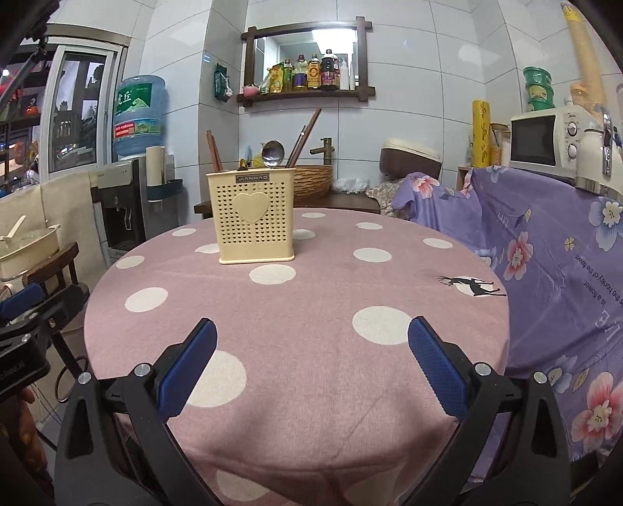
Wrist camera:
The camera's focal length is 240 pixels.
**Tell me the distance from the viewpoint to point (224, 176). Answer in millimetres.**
339 mm

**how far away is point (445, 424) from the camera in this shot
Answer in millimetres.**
121 mm

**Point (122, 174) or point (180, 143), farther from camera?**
point (180, 143)

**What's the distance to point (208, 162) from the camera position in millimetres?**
1031 mm

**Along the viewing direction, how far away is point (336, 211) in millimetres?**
780 mm

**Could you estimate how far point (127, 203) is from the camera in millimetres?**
781 mm

